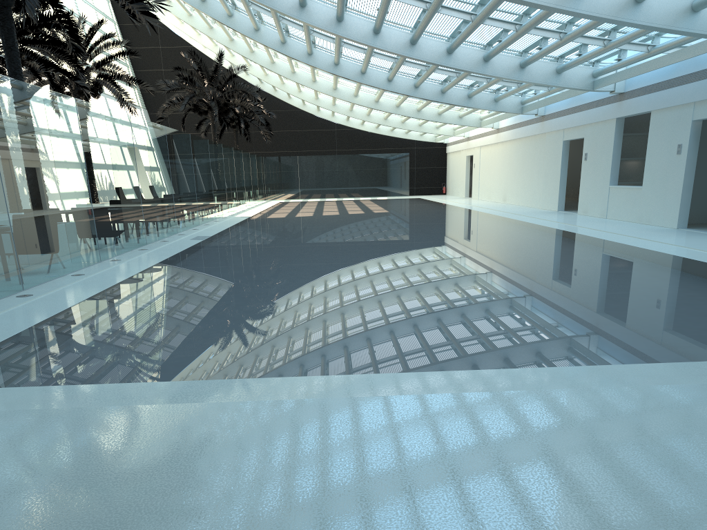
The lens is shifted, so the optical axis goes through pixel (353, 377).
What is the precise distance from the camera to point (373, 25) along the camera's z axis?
49.2ft

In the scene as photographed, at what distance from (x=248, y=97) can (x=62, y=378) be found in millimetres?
35026

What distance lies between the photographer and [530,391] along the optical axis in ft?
12.4

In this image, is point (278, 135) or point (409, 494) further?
point (278, 135)

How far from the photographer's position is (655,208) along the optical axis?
14.4 m

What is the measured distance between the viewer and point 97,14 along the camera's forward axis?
108 ft

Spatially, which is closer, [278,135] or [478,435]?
[478,435]

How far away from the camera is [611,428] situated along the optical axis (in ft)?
10.5

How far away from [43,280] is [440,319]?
19.2ft

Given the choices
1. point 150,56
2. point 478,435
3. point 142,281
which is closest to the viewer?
point 478,435

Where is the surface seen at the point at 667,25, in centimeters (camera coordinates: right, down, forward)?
(509, -571, 977)

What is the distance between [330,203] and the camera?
107 ft

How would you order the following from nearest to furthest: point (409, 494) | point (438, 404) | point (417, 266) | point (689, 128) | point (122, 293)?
point (409, 494) → point (438, 404) → point (122, 293) → point (417, 266) → point (689, 128)

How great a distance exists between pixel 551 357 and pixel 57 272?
24.4 feet

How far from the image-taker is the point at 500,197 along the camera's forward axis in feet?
90.7

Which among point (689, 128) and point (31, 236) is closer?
point (31, 236)

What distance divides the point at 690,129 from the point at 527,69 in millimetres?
4532

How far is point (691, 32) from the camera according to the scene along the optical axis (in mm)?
9817

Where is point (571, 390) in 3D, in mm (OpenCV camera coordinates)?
(1370, 84, 3786)

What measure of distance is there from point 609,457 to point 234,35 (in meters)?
27.9

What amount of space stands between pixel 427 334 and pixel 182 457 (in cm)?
293

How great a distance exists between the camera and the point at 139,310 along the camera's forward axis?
6.71m

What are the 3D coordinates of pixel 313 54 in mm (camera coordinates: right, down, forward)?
(-1380, -11013, 20572)
